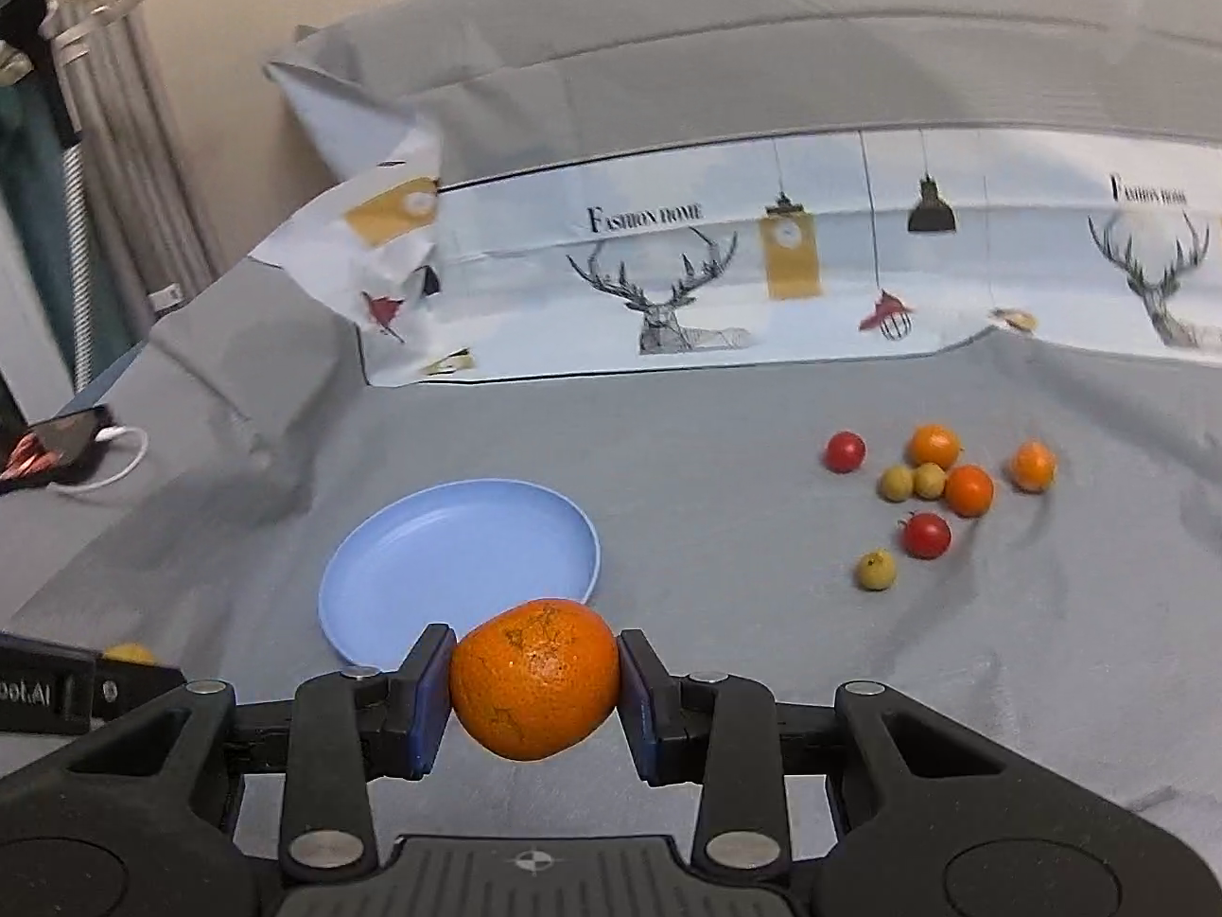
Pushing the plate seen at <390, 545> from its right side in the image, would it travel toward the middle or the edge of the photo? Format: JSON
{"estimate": "the edge"}
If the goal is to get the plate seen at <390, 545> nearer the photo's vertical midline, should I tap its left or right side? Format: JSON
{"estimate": "left"}
